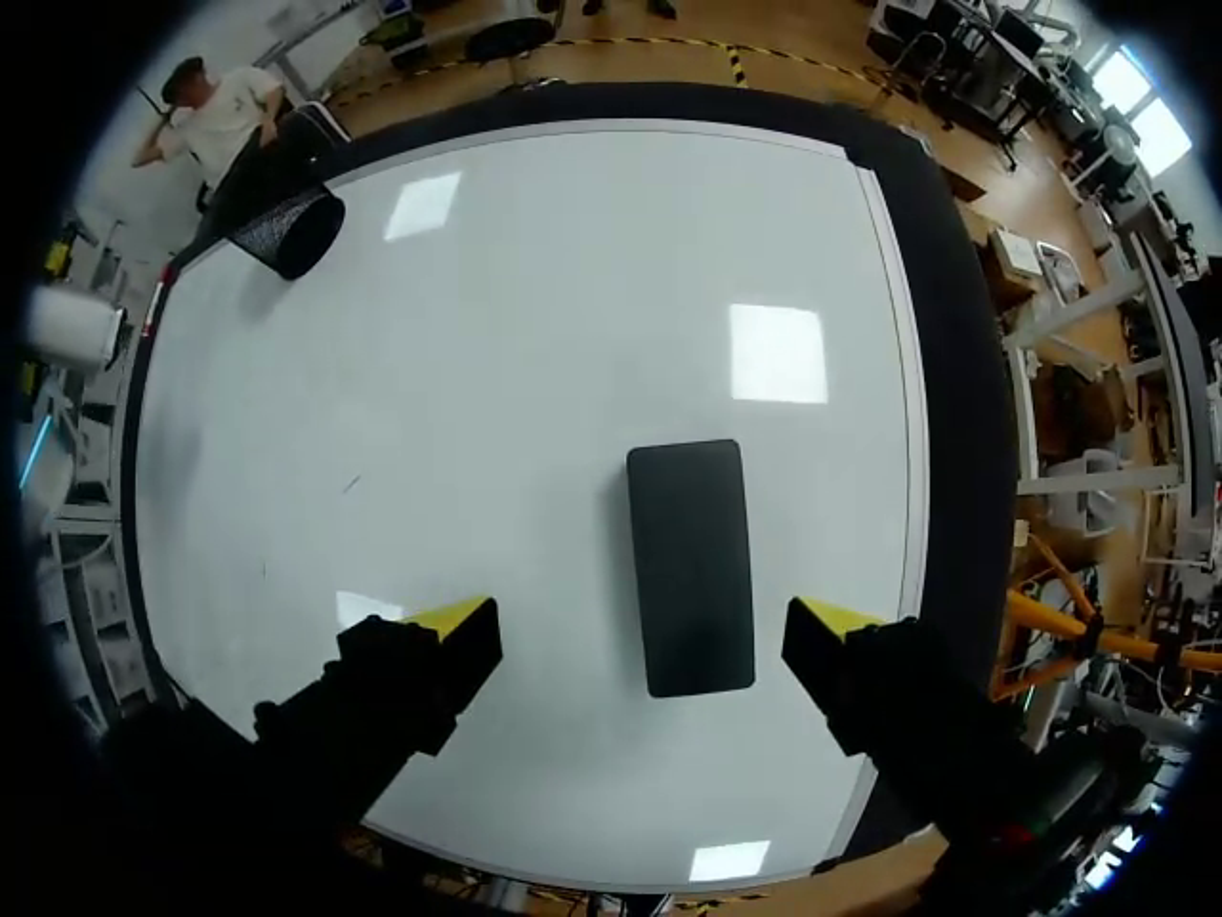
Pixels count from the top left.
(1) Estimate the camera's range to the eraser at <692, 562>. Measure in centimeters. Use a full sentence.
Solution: The eraser at <692, 562> sits 15.3cm from the camera.
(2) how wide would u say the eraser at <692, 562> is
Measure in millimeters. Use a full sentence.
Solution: A gripper closing on the eraser at <692, 562> needs an opening of about 45mm.
